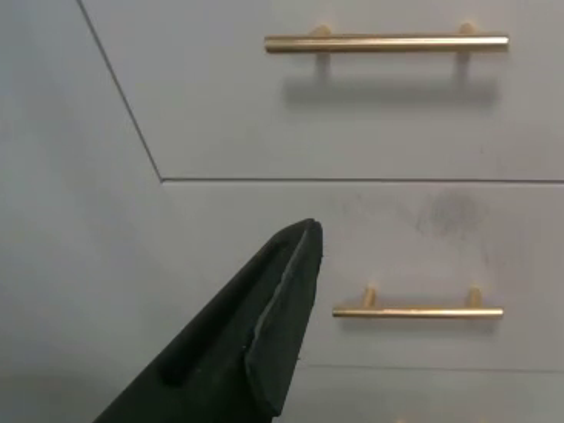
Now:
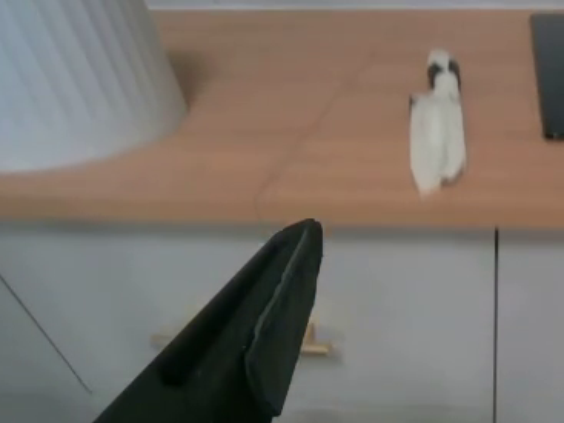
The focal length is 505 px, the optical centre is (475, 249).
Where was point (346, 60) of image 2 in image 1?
out of view
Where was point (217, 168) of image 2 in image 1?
out of view
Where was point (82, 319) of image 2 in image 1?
[155, 46]
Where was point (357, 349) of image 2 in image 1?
[511, 102]
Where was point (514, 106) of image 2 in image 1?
out of view
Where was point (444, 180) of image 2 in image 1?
out of view
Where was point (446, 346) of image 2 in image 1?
out of view
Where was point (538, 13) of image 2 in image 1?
out of view
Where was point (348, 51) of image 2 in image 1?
out of view
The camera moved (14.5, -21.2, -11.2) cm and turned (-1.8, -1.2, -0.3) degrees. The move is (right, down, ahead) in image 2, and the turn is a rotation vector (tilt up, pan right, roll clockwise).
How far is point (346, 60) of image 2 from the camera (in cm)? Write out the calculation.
Match in image 1: out of view, so can't triangulate
Depth by eye ≈ 54.4 cm
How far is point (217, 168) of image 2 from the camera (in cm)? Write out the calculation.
Match in image 1: out of view, so can't triangulate
Depth by eye ≈ 36.6 cm
